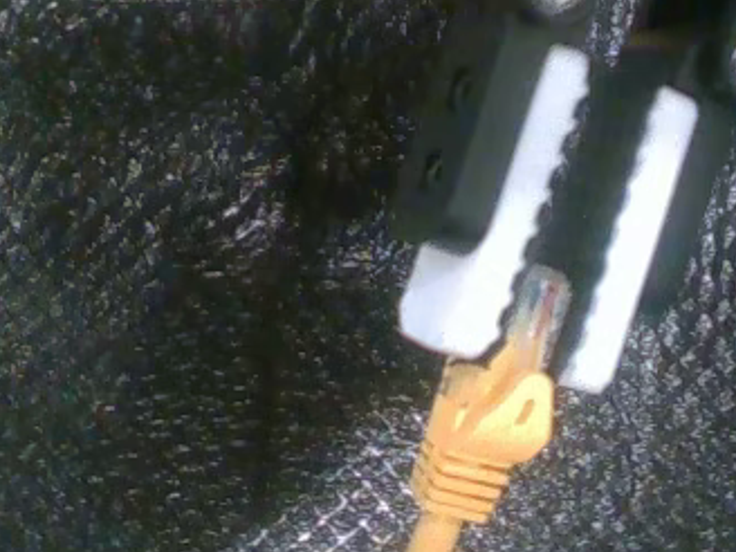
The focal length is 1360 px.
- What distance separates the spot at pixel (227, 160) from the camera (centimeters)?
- Depth: 46.4 cm.
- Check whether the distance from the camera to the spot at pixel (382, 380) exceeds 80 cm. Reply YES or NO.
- NO
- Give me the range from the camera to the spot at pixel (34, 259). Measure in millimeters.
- Close to 458 mm.
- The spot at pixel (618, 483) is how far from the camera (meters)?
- Its depth is about 0.463 m.
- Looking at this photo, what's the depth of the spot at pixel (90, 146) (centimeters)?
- 46.2 cm from the camera.
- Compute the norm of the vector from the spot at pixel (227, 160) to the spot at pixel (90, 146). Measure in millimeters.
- 46 mm or so.
